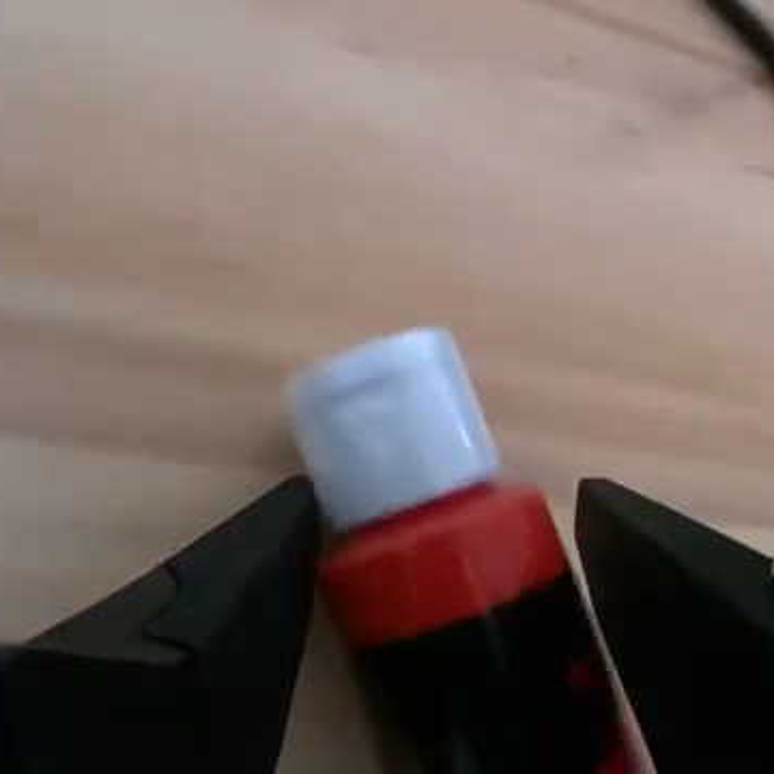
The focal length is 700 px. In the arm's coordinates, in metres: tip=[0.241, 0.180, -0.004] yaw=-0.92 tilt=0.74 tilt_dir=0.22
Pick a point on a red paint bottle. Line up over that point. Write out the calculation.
Red paint bottle: at (435, 564)
Where the gripper would land: (452, 514)
Error right in the picture ≈ -0.010 m
Error up in the picture ≈ -0.009 m
Picture right, in the arm's axes = (cos(yaw), sin(yaw)) = (cos(-0.92), sin(-0.92)) = (0.606, -0.796)
Picture up, in the arm's axes = (-sin(yaw), cos(yaw)) = (0.796, 0.606)
Move = error right × picture right + error up × picture up = -0.010 × (0.606, -0.796) + (-0.009) × (0.796, 0.606) = (-0.013, 0.003) m
New position = tip + move = (0.241, 0.180) + (-0.013, 0.003) = (0.228, 0.183) m
Length of the move = √((-0.013)² + 0.003²) = 0.013 m
Lined up already (within 0.02 m)? 0.013 < 0.02, so yes
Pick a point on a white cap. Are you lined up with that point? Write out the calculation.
White cap: at (381, 422)
Where the gripper would land: (452, 514)
Error right in the picture ≈ -0.016 m
Error up in the picture ≈ 0.010 m
Picture right, in the arm's axes = (cos(yaw), sin(yaw)) = (cos(-0.92), sin(-0.92)) = (0.606, -0.796)
Picture up, in the arm's axes = (-sin(yaw), cos(yaw)) = (0.796, 0.606)
Move = error right × picture right + error up × picture up = -0.016 × (0.606, -0.796) + 0.010 × (0.796, 0.606) = (-0.002, 0.019) m
New position = tip + move = (0.241, 0.180) + (-0.002, 0.019) = (0.239, 0.199) m
Length of the move = √((-0.002)² + 0.019²) = 0.019 m
Lined up (within 0.02 m)? 0.019 < 0.02, so yes
